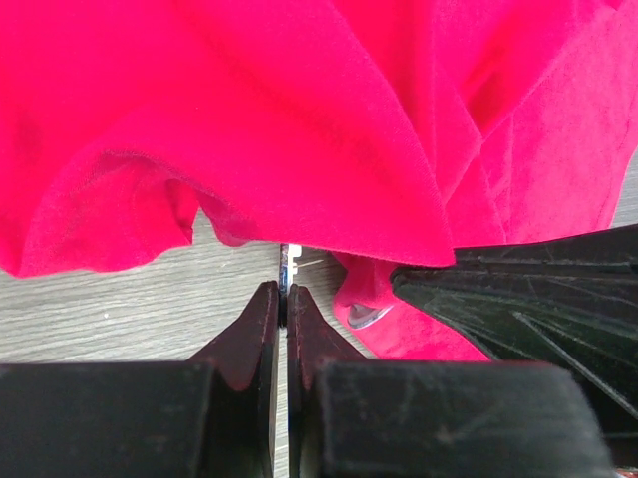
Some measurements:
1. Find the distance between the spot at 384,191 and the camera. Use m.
It's about 0.138 m away.
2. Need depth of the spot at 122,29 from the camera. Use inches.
About 6.5 in.
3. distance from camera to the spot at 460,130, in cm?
About 22.5 cm from the camera.
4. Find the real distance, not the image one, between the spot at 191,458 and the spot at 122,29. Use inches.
~7.0 in
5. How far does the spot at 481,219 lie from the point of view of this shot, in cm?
26.8 cm, roughly.
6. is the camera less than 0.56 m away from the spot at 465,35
Yes
